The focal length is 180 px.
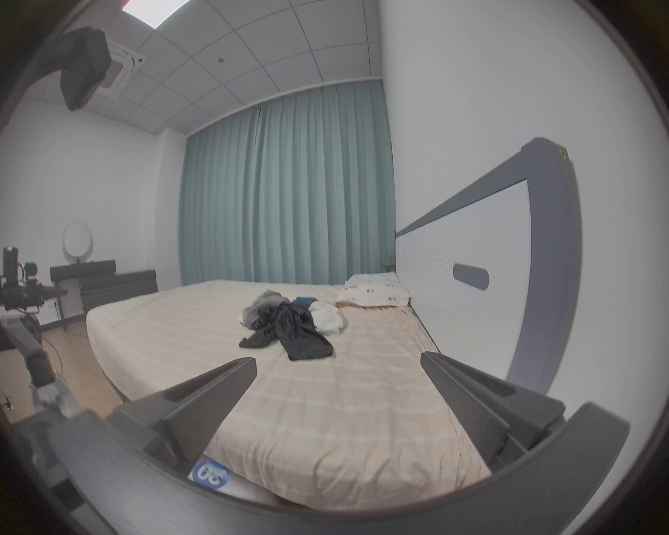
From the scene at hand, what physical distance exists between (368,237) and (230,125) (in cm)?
268.6

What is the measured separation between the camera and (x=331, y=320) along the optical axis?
2.299 feet

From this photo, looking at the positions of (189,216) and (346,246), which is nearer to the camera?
(346,246)

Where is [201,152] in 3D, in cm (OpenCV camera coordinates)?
(-218.7, -189.9, 224.7)

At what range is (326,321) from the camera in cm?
69.4

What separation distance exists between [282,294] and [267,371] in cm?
91.6

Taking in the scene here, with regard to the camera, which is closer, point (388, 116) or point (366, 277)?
point (366, 277)

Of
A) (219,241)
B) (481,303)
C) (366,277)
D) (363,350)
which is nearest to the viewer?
(481,303)

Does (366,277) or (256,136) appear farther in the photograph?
(256,136)

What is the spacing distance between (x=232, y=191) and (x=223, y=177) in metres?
0.322

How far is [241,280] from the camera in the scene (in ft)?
7.431

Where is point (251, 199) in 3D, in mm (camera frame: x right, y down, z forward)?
(-1047, -865, 2110)

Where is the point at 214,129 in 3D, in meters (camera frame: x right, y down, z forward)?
(-1.955, -2.263, 2.157)

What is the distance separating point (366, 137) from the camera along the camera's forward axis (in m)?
1.749

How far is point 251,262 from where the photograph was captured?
7.128 feet

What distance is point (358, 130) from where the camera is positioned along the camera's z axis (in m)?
1.754

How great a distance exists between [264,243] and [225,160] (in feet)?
4.802

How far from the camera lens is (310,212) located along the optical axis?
1.975 metres

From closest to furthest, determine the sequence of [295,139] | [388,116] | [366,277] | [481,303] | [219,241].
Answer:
[481,303] → [366,277] → [388,116] → [295,139] → [219,241]

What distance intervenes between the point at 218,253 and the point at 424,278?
2.618 meters

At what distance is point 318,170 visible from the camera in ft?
6.233

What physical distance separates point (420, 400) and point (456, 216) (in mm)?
440

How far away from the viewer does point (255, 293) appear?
1.355 m
